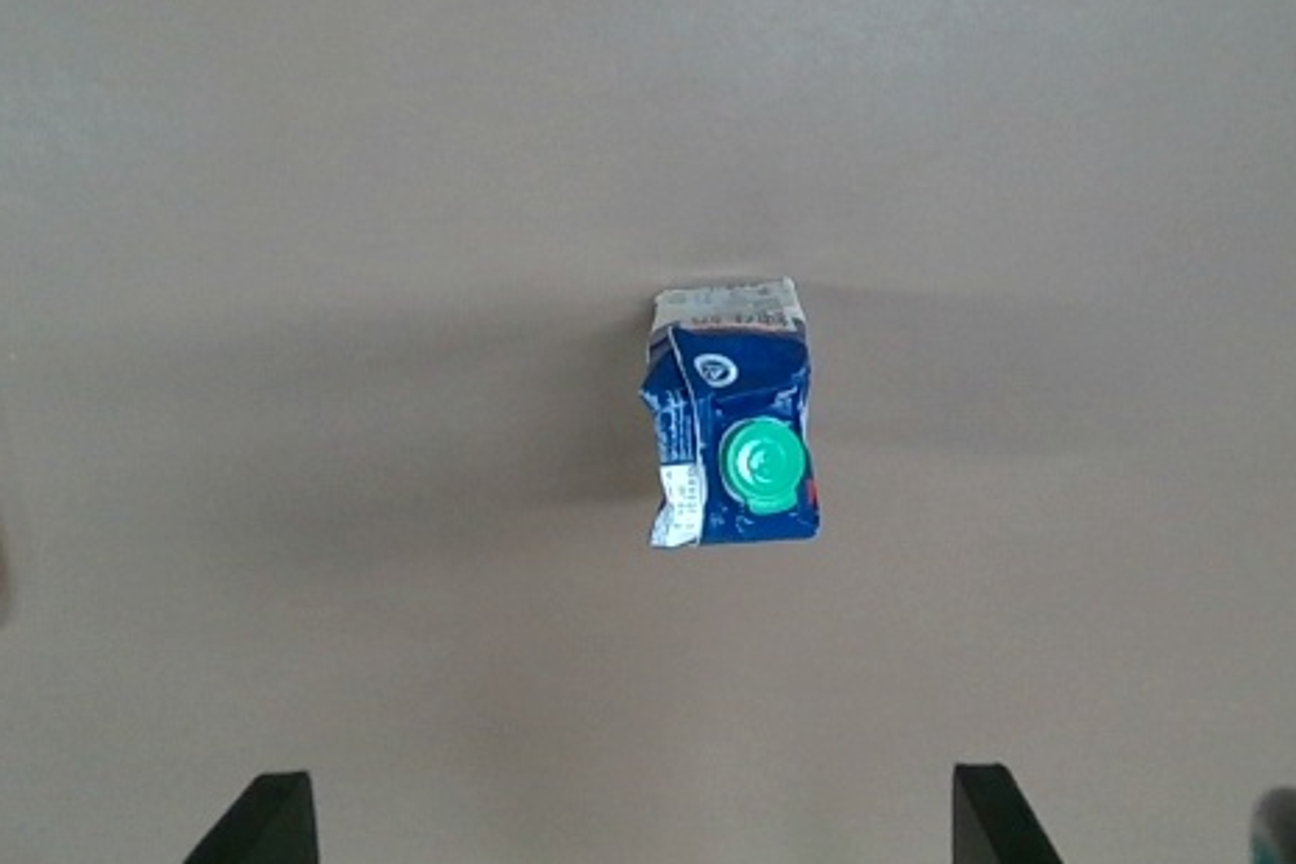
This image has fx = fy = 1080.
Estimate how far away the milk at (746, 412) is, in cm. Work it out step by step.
Physical span ≈ 5.9 cm
Edge pixels: (654, 418), (808, 409)
Span in pixels = √((808 − 654)² + (418 − 409)²) = 154 px
Depth = focal length × physical span / span in pixels = 1080 × 5.9 / 154 = 41.4 cm
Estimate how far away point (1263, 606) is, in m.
0.633
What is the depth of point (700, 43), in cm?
56.3
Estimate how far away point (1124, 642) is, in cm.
64.0
